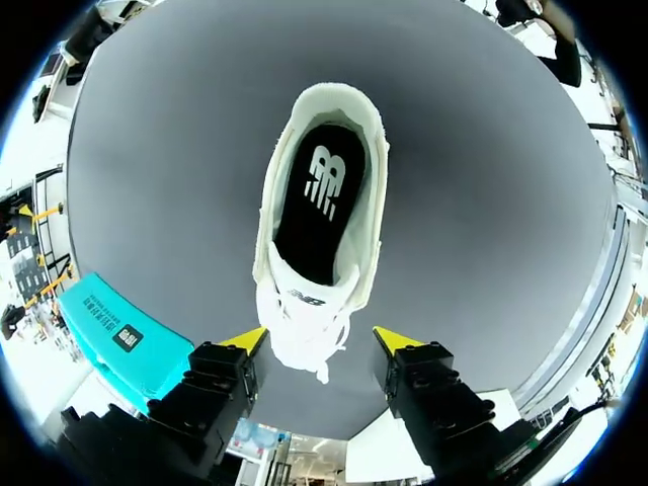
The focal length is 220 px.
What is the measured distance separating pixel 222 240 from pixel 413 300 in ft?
0.822

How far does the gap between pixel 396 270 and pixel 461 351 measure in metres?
0.213

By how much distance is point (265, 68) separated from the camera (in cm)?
17.0

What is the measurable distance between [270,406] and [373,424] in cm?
23.6

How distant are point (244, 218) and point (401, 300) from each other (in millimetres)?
213

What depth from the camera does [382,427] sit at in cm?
31.1

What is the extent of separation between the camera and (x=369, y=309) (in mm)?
257

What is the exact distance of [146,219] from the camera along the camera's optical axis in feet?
0.814

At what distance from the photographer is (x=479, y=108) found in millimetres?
159

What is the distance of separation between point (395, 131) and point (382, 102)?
0.111 feet

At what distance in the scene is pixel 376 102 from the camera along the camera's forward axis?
0.581 ft

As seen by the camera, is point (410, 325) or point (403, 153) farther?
point (410, 325)

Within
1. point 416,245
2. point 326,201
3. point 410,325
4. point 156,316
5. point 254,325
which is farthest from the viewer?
point 156,316

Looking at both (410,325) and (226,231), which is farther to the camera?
(410,325)

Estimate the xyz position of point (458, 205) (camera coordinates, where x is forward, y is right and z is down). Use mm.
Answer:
(203, 153, -49)

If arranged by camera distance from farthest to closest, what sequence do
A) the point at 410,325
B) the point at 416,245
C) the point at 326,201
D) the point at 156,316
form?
the point at 156,316 > the point at 410,325 > the point at 416,245 > the point at 326,201

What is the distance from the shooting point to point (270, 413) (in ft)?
1.280

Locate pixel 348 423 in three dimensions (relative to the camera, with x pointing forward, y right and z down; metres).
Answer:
(0.375, 0.062, 0.412)

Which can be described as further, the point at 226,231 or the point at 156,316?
the point at 156,316

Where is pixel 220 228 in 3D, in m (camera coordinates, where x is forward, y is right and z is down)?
(0.240, -0.125, -0.024)

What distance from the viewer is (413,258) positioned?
230 millimetres

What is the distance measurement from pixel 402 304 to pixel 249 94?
31.0cm

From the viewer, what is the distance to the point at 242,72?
0.172m
